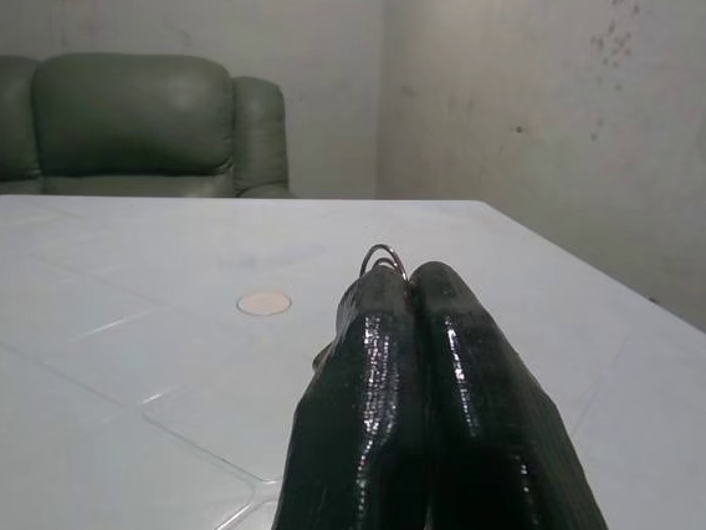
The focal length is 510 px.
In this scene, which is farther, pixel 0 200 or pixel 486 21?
pixel 486 21

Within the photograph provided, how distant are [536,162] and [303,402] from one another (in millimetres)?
933

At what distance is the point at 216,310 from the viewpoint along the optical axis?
1.523 ft

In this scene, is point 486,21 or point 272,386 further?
point 486,21

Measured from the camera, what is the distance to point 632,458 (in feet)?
1.017

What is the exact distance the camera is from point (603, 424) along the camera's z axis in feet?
1.114

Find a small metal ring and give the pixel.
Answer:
(383,259)

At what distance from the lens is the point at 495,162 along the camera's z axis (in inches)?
41.27

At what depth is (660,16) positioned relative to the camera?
2.125ft

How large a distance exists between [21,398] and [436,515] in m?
0.358

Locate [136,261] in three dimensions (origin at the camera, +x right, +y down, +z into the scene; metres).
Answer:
(-0.238, -0.004, 0.561)

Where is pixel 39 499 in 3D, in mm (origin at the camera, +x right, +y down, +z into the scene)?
(-160, 119, 263)

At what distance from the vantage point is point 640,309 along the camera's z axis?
508 mm

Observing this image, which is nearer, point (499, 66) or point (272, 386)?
point (272, 386)

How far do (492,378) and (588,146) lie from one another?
2.729 feet

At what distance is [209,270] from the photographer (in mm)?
546

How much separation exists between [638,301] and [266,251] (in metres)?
0.417

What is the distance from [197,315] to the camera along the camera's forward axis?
453 millimetres
